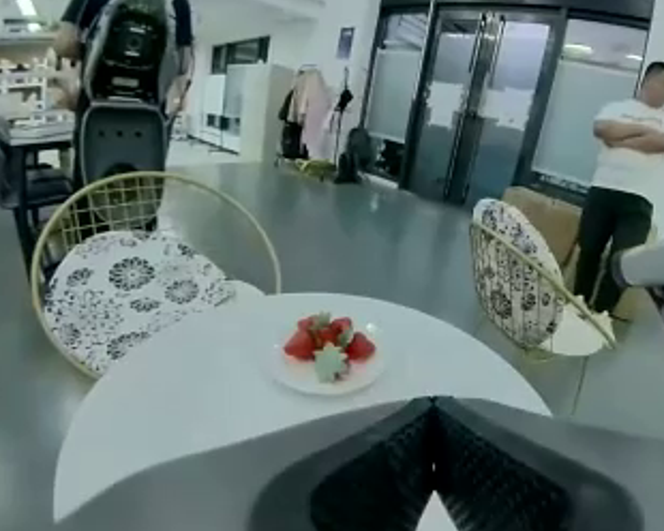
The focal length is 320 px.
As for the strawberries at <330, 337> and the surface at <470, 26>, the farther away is the surface at <470, 26>.
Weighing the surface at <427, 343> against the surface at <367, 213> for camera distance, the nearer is the surface at <427, 343>.
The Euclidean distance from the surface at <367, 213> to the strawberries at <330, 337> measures 301 cm.
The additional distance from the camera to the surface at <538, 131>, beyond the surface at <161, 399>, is 245 cm.
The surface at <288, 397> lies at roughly 34 cm from the camera.
